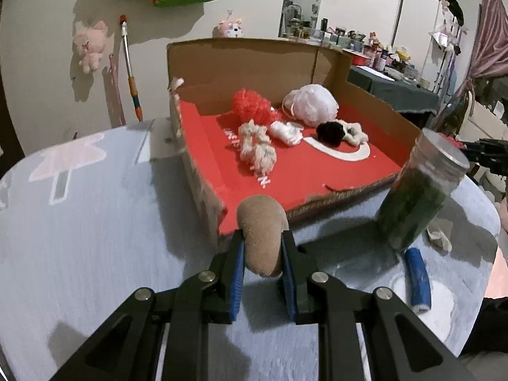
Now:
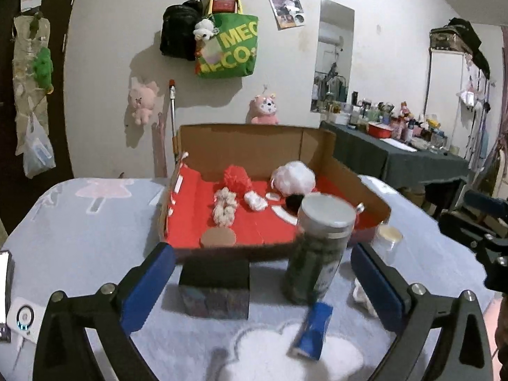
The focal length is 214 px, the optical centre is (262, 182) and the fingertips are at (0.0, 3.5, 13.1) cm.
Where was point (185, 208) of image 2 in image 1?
[205, 156]
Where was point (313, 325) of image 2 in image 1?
[421, 276]
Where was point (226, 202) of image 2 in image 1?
[258, 138]
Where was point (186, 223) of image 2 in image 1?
[217, 177]
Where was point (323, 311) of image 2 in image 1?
[418, 257]
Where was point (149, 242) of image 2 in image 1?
[170, 217]
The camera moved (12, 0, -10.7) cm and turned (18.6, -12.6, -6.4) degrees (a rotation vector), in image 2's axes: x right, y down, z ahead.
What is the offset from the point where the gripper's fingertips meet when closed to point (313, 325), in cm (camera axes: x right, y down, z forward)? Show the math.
Match in image 1: (421, 276)
Lens distortion: too large to triangulate
Estimated depth ~ 18.5 cm
Right of the camera ~ 5.4 cm
Down from the camera ~ 15.2 cm
From the fingertips = (right, down, depth) - fingertips = (5.4, 15.2, 18.5) - (0.0, 3.5, 13.1) = (5.4, 11.7, 5.4) cm
Between the fingers? no
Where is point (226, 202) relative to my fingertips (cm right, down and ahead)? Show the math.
Match in image 1: (258, 138)
Lens distortion: small
With the camera's turn undone = (258, 138) rotated by (-18.6, 12.6, 6.4) degrees = (307, 211)
Parallax in x = 307 - 226 = 81 px
Pixels from centre = 307 - 262 = 45 px
Depth = (focal length * move right - pixels from centre * move ahead) / parallax = (214 * 12 - 45 * (-10.7)) / 81 = (2568 - (-481.5)) / 81 = 3049.5 / 81 = 37.6 cm
Right of the camera = (x - centre x) * depth / focal length = (226 - 262) * 37.6 / 214 = -6.3 cm
Down from the camera = (y - centre y) * depth / focal length = (202 - 182) * 37.6 / 214 = 3.5 cm
From the fingertips = (right, down, depth) - fingertips = (-6.3, 3.5, 37.6) - (0.0, 3.5, 13.1) = (-6.3, 0.0, 24.5) cm
Between the fingers? no
